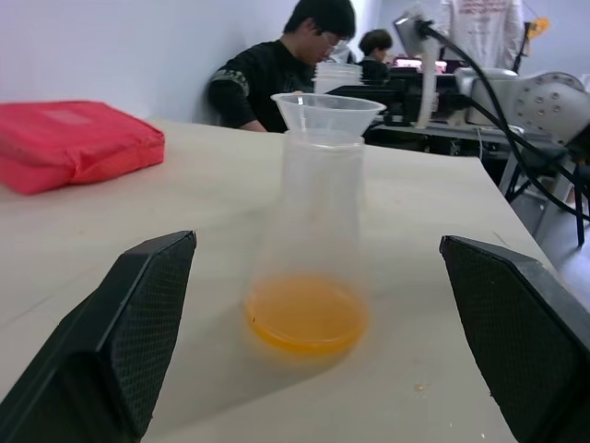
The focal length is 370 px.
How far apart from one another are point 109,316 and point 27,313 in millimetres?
233

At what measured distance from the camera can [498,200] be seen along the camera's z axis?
55.1 cm

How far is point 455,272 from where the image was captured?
0.094 m

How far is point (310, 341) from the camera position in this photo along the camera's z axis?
22.9 centimetres

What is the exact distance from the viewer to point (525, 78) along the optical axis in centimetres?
33.3

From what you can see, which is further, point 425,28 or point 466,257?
point 425,28

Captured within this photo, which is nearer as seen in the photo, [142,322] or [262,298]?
[142,322]

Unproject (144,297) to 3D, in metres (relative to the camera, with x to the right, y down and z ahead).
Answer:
(-0.028, 0.014, 0.067)

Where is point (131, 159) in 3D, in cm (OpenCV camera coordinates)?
(-23.2, -9.0, 51.4)

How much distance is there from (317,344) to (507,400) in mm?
162

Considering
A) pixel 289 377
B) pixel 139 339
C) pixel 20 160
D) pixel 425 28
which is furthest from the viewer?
pixel 20 160

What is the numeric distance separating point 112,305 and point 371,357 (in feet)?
0.643

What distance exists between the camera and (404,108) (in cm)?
34.7

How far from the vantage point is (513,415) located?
0.234 ft

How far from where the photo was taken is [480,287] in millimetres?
81

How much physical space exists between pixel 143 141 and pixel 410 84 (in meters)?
0.380

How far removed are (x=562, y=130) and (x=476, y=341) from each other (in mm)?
344

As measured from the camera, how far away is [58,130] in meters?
0.492

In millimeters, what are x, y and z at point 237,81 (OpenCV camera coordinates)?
(-168, -416, 1070)

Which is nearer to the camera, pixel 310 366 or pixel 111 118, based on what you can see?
pixel 310 366

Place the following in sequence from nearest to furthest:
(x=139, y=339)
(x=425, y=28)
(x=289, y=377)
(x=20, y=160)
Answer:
1. (x=139, y=339)
2. (x=289, y=377)
3. (x=425, y=28)
4. (x=20, y=160)

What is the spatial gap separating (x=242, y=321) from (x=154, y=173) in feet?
1.234

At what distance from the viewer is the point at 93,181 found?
478 millimetres
